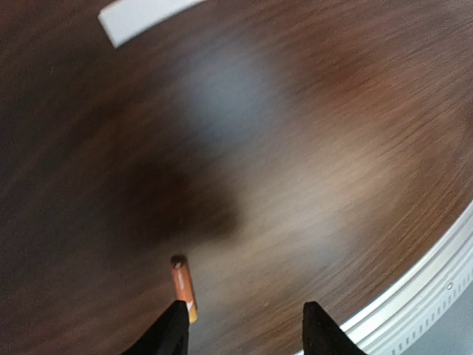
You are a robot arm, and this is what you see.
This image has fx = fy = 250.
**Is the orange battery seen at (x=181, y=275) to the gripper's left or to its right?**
Left.

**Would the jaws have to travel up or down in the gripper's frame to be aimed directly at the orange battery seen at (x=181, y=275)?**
Down.

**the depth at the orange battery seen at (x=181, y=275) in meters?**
0.143 m.

